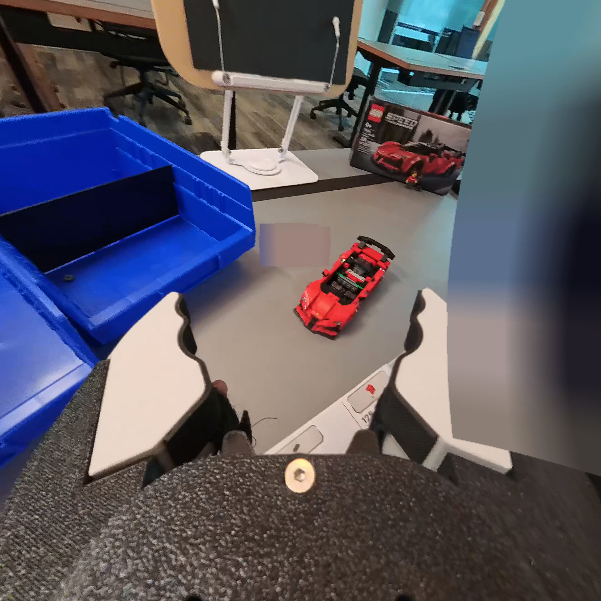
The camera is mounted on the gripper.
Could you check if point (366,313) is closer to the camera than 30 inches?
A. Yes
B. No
A. Yes
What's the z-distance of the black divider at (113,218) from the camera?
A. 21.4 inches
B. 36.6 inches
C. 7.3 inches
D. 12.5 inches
D. 12.5 inches
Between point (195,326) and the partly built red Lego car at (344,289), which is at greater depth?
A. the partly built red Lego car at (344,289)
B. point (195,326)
A. the partly built red Lego car at (344,289)
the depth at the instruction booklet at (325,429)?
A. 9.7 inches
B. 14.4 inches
A. 9.7 inches
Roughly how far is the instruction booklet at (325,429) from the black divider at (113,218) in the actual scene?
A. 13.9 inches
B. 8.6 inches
A. 13.9 inches
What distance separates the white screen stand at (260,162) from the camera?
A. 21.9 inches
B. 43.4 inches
A. 21.9 inches
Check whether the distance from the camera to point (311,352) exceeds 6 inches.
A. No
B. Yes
B. Yes
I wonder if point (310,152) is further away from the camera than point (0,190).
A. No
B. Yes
B. Yes
